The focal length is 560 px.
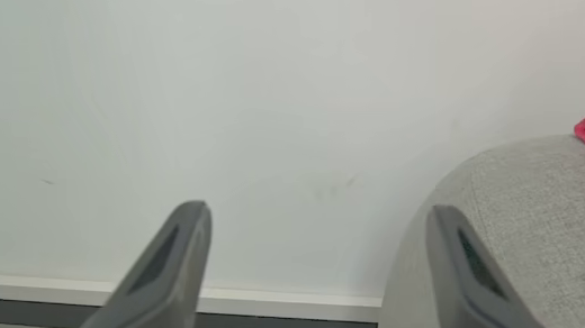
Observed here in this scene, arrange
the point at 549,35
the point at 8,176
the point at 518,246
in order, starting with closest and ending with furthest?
the point at 518,246
the point at 549,35
the point at 8,176

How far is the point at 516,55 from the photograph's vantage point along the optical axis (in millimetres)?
447

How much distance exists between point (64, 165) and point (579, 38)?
48.3 cm

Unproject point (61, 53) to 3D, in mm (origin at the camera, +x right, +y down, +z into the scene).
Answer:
(-202, -97, 494)

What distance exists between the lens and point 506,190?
28.6cm

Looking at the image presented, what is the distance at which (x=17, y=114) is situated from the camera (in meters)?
0.528

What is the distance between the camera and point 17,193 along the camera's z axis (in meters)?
0.570

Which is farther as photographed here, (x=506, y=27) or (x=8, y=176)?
(x=8, y=176)

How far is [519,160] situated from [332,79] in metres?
0.204

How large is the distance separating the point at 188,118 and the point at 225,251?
15.1 centimetres

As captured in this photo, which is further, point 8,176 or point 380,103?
point 8,176

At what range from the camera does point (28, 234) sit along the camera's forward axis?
0.594 meters

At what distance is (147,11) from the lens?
46.9cm

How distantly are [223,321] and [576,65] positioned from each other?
17.46 inches

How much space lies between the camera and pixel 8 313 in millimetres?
646

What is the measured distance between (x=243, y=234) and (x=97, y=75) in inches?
8.06

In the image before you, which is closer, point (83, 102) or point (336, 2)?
point (336, 2)

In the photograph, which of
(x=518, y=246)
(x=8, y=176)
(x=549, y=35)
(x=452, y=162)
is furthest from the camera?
(x=8, y=176)

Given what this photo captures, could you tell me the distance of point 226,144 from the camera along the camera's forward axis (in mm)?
517

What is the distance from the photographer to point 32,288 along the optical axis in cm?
61.4

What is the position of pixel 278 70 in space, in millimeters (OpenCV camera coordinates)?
(-12, -81, 478)

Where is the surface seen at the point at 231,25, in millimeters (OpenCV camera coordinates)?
(-51, -116, 465)

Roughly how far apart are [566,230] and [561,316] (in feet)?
0.168
